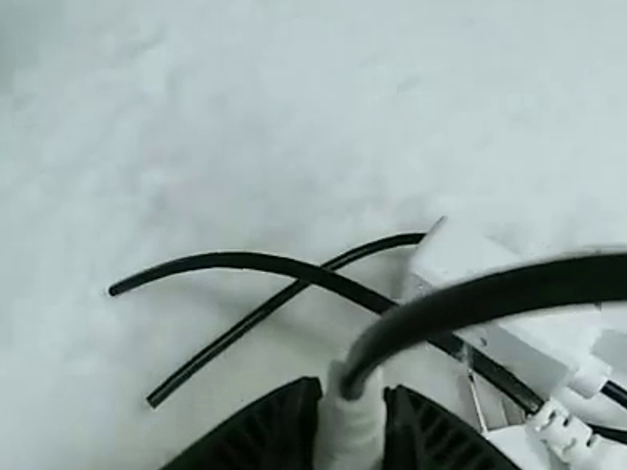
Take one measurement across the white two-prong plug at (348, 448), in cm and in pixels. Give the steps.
Actual span ≈ 1.2 cm
Edge pixels: (314, 442), (382, 455)
Span in pixels = √((382 - 314)² + (455 - 442)²) = 69 px
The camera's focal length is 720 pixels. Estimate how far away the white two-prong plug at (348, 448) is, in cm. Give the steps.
Distance = focal length × actual span / span in pixels = 720 × 1.2 / 69 = 12.5 cm
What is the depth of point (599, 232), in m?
0.22
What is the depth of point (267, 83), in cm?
25.9
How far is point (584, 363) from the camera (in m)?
0.19
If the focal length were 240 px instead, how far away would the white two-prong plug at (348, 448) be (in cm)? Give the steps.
Distance = focal length × actual span / span in pixels = 240 × 1.2 / 69 = 4.2 cm
